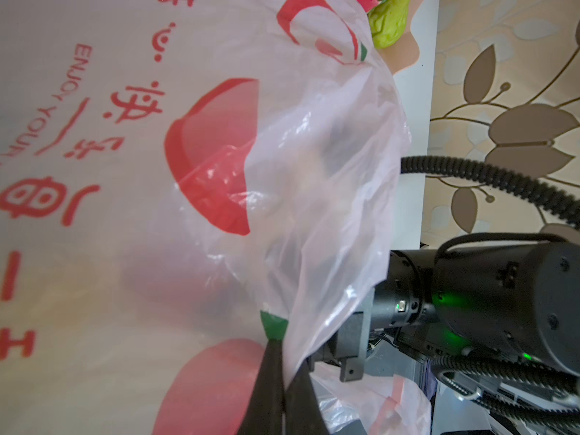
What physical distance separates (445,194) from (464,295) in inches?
24.70

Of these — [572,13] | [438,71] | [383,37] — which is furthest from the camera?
[438,71]

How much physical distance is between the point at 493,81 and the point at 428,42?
0.172 metres

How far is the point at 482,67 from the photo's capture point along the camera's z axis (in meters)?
0.591

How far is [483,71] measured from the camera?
0.591m

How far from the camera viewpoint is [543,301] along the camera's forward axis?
0.387ft

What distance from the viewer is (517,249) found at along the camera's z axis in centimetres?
13.0

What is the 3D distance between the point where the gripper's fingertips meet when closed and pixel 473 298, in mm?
116

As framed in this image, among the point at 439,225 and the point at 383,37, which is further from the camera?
the point at 439,225

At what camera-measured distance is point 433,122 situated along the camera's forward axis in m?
0.677

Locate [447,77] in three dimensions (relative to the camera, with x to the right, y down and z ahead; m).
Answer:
(0.410, -0.343, 0.645)

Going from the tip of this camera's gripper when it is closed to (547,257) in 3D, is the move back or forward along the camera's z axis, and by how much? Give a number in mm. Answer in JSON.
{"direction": "forward", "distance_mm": 30}

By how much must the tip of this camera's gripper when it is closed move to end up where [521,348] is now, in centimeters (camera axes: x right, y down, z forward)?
(12.0, 1.1, 3.2)

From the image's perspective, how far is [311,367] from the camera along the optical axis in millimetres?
117

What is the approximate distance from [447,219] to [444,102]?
11.50 inches

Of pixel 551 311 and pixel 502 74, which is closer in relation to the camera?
pixel 551 311

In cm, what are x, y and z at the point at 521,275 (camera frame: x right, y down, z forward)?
(11.5, 2.7, 12.2)

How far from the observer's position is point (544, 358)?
116 mm

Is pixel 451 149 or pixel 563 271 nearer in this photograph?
pixel 563 271

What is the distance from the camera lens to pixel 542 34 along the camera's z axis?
520mm

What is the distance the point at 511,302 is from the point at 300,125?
0.437 feet

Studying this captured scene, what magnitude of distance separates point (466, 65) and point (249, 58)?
0.750 meters

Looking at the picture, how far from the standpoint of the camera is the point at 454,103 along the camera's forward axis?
2.089ft

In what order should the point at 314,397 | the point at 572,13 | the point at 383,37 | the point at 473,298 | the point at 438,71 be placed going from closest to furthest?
the point at 314,397, the point at 473,298, the point at 383,37, the point at 572,13, the point at 438,71

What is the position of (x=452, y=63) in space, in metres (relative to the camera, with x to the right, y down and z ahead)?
(0.418, -0.369, 0.635)

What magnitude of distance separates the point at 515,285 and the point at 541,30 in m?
0.697
